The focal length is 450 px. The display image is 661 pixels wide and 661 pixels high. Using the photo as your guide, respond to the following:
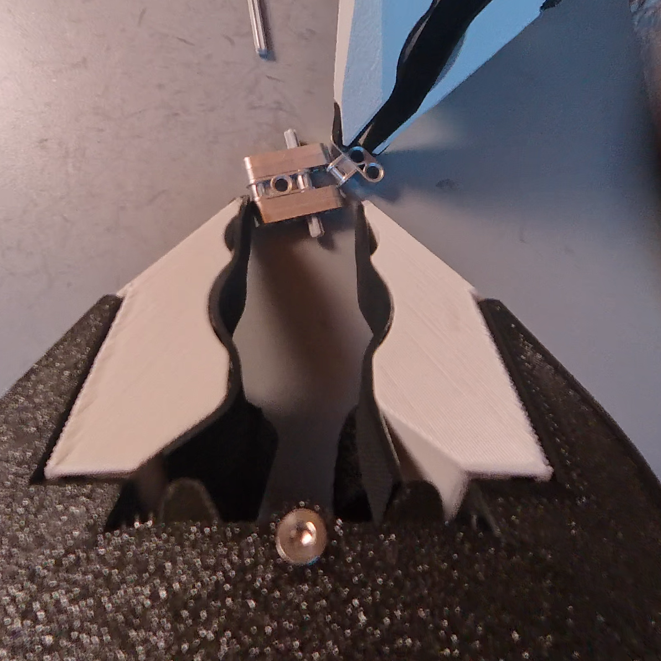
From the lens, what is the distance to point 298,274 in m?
0.152

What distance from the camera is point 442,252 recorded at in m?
0.160

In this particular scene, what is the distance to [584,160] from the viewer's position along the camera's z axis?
169 millimetres

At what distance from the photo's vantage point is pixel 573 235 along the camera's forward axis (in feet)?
0.550

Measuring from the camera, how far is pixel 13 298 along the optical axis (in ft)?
0.452

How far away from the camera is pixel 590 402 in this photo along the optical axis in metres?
0.079

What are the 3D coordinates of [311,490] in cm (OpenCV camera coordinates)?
(-0.7, 4.8, 15.2)

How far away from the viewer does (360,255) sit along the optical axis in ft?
0.423

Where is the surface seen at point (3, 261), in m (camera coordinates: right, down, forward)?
(-0.106, -0.024, 0.137)

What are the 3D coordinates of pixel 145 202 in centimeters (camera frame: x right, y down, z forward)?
(-6.4, -4.5, 14.4)

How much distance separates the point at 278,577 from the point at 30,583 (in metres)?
0.029

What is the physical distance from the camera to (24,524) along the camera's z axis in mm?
60

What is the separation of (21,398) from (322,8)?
0.165 meters

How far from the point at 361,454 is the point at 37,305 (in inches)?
4.48

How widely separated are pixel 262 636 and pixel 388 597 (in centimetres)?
1.3

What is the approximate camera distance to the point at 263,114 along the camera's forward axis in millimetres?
150
